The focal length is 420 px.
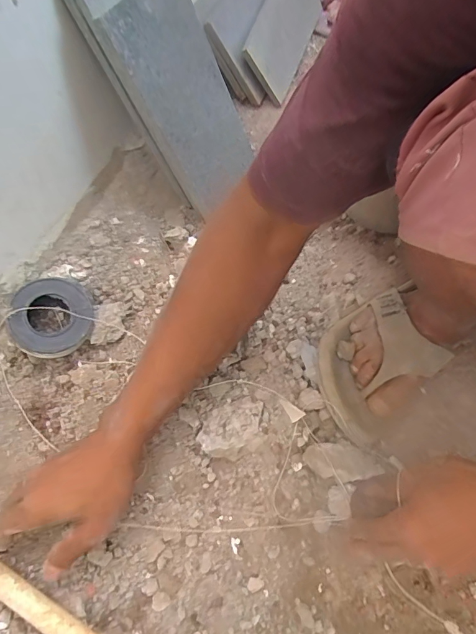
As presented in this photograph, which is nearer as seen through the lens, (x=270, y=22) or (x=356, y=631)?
(x=356, y=631)

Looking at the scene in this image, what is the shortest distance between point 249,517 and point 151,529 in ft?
0.344

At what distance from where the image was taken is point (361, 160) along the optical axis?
0.261m

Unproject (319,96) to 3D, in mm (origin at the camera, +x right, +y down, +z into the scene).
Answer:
(52, -139, 252)

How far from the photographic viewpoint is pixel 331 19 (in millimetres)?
835

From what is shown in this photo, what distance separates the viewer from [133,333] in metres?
0.508

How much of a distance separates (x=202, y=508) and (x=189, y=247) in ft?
1.081

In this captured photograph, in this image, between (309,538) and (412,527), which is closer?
(412,527)

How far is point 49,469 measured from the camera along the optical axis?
38.8 cm

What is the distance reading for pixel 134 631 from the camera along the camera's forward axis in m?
0.434

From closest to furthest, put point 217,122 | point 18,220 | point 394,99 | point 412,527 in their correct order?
1. point 394,99
2. point 412,527
3. point 18,220
4. point 217,122

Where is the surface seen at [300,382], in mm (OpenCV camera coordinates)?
(73, 75, 481)

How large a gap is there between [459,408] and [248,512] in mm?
282

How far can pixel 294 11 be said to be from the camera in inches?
30.09

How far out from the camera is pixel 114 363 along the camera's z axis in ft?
1.592

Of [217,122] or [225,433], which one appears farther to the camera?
[217,122]

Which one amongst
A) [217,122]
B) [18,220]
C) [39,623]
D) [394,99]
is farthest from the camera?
[217,122]

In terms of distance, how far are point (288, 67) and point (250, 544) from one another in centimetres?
77.0

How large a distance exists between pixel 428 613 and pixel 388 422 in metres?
0.179

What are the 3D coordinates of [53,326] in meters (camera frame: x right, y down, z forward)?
(-0.218, 0.010, 0.503)

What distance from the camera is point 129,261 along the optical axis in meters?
0.549

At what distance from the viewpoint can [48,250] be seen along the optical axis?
0.519 meters

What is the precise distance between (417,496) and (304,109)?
12.92 inches
